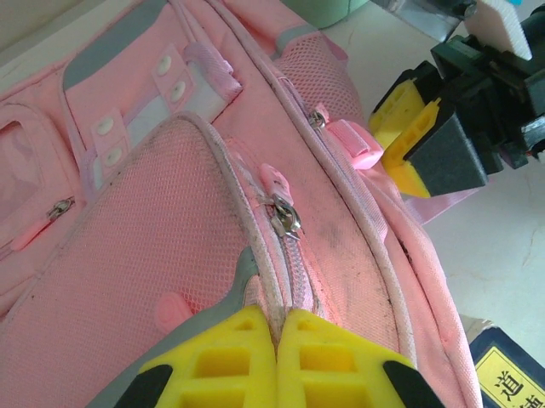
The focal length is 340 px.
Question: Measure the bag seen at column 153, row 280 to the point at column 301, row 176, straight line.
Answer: My estimate is 8.4 centimetres.

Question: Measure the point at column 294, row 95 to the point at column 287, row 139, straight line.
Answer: My estimate is 2.8 centimetres.

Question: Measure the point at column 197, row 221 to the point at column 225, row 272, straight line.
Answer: My estimate is 2.6 centimetres.

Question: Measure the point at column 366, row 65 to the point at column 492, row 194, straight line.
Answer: My estimate is 17.2 centimetres.

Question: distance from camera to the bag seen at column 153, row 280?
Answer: Depth: 15.6 centimetres.

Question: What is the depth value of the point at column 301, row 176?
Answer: I'd estimate 15.4 centimetres.

